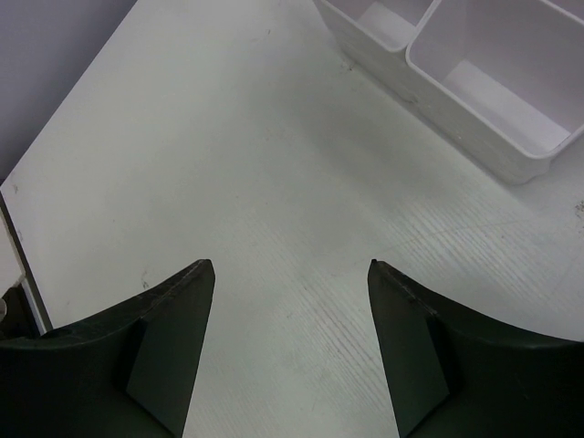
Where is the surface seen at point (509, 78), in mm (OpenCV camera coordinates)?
(141, -89, 227)

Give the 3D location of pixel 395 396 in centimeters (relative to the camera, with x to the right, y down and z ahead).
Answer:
(3.3, 5.5, 11.0)

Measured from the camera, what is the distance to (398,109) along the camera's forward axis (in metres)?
0.272

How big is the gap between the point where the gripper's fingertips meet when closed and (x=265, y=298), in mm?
154

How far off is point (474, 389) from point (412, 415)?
3.9 cm

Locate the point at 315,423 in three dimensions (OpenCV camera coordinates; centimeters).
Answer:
(1.9, 15.1, 26.2)

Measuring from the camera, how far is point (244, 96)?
1.109 ft

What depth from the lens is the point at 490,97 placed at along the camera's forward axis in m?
0.243

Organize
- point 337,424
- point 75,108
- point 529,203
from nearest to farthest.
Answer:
point 529,203 → point 337,424 → point 75,108

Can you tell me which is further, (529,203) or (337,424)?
(337,424)

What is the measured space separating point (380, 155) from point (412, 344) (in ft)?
0.660

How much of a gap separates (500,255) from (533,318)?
0.135ft

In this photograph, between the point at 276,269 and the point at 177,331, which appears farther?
the point at 276,269

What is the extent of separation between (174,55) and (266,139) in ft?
0.537

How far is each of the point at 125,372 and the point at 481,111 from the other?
260 mm

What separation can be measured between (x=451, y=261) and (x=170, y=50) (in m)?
0.354

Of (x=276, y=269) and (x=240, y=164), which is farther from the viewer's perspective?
(x=240, y=164)

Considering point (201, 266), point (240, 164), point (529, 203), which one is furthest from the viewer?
point (240, 164)

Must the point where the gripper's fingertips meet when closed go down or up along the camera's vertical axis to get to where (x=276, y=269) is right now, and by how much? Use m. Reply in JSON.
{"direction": "down", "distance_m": 0.022}

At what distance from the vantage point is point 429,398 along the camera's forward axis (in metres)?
0.081

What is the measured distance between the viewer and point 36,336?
0.406 meters

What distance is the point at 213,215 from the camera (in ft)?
1.084

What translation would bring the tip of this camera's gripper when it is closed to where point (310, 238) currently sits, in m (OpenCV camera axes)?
(0.017, -0.004, 0.137)

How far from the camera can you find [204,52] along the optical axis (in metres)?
0.368

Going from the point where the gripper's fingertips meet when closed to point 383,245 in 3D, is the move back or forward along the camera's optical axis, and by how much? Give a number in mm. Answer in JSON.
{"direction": "forward", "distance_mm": 113}

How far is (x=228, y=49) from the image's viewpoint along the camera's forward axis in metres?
0.355

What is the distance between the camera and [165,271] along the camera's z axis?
0.344 m
